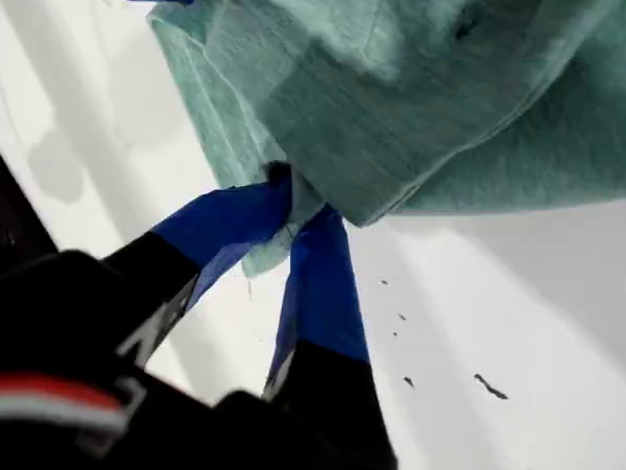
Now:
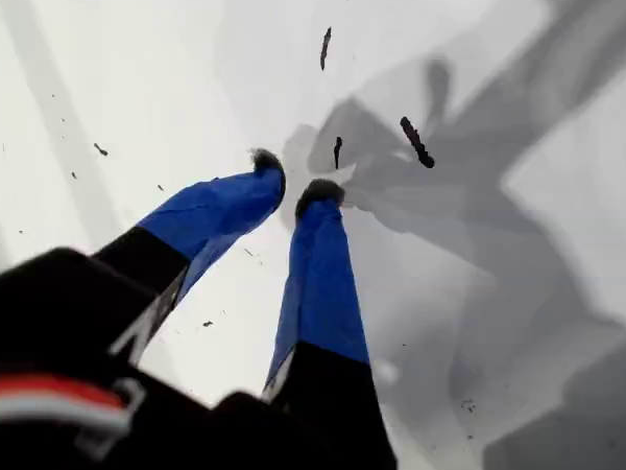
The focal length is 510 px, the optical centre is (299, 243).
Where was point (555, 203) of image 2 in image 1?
out of view
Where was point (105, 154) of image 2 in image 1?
[502, 399]
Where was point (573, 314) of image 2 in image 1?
out of view
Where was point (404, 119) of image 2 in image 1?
out of view
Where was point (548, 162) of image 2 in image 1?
out of view
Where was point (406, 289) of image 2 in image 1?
out of view
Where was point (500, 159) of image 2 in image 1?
out of view
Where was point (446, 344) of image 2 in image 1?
out of view
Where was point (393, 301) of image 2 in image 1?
out of view
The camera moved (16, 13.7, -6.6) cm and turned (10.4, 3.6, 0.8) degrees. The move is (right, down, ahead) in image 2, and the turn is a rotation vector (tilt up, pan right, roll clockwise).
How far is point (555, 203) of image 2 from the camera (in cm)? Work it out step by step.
Match in image 1: out of view, so can't triangulate
Depth ≈ 13.0 cm
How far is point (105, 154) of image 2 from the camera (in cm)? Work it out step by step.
Match in image 1: (502, 399)
Lens distortion: small
Without the rotation = (502, 399) rotated by (-10.4, -3.6, -0.8) degrees = (482, 499)
Shift in x = 482 − 105 = 377 px
Pixels from centre = 482 − 299 = 183 px
Depth = (focal length × move right − pixels from centre × move ahead) ÷ shift = (510 × 16 − 183 × (-6.6)) ÷ 377 = (8160 − (-1207.8)) ÷ 377 = 9367.8 ÷ 377 = 24.8 cm
